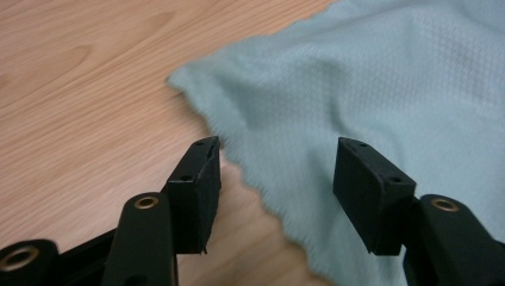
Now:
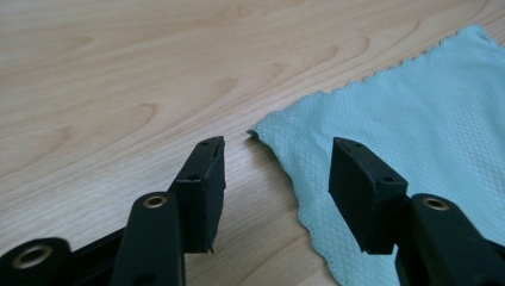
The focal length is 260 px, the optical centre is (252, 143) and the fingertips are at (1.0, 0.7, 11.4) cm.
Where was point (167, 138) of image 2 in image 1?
[99, 74]
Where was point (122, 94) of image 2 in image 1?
[58, 40]
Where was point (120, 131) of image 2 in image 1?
[55, 72]
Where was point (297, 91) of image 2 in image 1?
[236, 15]
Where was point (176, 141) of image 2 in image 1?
[108, 76]
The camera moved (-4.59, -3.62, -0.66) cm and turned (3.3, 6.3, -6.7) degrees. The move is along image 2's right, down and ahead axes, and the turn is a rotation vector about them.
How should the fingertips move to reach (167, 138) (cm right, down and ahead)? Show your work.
Match in image 1: (99, 74)
Lens distortion: small
Corrected for the turn = (99, 74) rotated by (-3.3, -6.3, 6.7) degrees = (70, 65)
Disparity in x = 70 - 167 = -97 px
Pixels from centre = 70 - 252 = -182 px
Depth = (focal length · move right - pixels from centre · move ahead) / disparity = (260 · (-4.59) - (-182) · (-0.66)) / (-97) = (-1193.4 - 120.12) / (-97) = -1313.52 / (-97) = 13.5 cm
Right of the camera = (x - centre x) · depth / focal length = (167 - 252) · 13.5 / 260 = -4.4 cm
Down from the camera = (y - centre y) · depth / focal length = (138 - 143) · 13.5 / 260 = -0.3 cm
From the fingertips = (right, down, depth) - fingertips = (-4.4, -0.3, 13.5) - (1.0, 0.7, 11.4) = (-5.4, -1.0, 2.1) cm
Between the fingers? no
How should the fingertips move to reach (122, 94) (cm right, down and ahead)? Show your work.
Match in image 1: (58, 40)
Lens distortion: small
Corrected for the turn = (58, 40) rotated by (-3.3, -6.3, 6.7) degrees = (29, 24)
Disparity in x = 29 - 122 = -93 px
Pixels from centre = 29 - 252 = -223 px
Depth = (focal length · move right - pixels from centre · move ahead) / disparity = (260 · (-4.59) - (-223) · (-0.66)) / (-93) = (-1193.4 - 147.18) / (-93) = -1340.58 / (-93) = 14.4 cm
Right of the camera = (x - centre x) · depth / focal length = (122 - 252) · 14.4 / 260 = -7.2 cm
Down from the camera = (y - centre y) · depth / focal length = (94 - 143) · 14.4 / 260 = -2.7 cm
From the fingertips = (right, down, depth) - fingertips = (-7.2, -2.7, 14.4) - (1.0, 0.7, 11.4) = (-8.2, -3.4, 3.0) cm
Between the fingers? no
